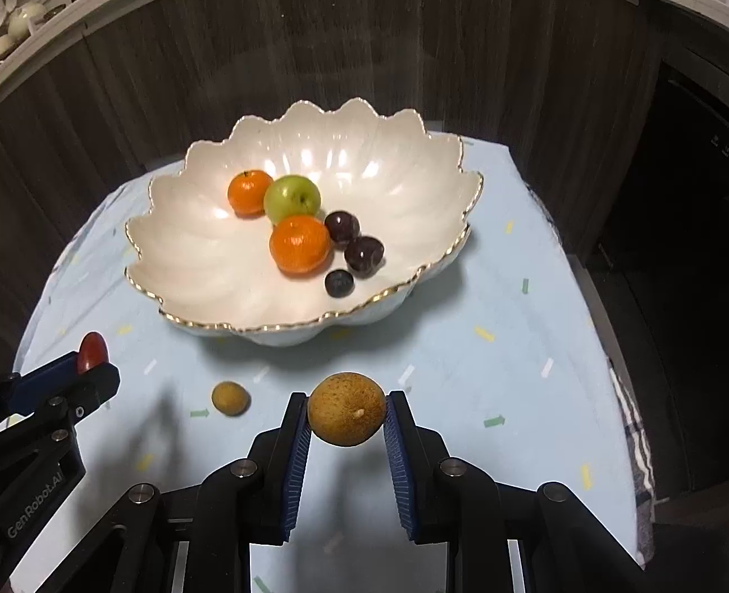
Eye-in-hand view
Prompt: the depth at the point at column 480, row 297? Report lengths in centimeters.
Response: In camera coordinates, the point at column 480, row 297 has a depth of 25.1 centimeters.

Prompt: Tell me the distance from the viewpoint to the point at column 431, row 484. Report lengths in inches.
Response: The point at column 431, row 484 has a depth from the camera of 2.8 inches.

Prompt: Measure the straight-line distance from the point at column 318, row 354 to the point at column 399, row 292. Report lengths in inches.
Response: Measured in 3D, the distance from the point at column 318, row 354 to the point at column 399, row 292 is 3.3 inches.

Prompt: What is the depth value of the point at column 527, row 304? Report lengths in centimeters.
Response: The z-distance from the camera to the point at column 527, row 304 is 24.0 centimeters.

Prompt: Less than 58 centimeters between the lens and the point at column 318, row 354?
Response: Yes.

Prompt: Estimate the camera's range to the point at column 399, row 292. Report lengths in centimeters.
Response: Relative to the camera, the point at column 399, row 292 sits at a depth of 17.9 centimeters.

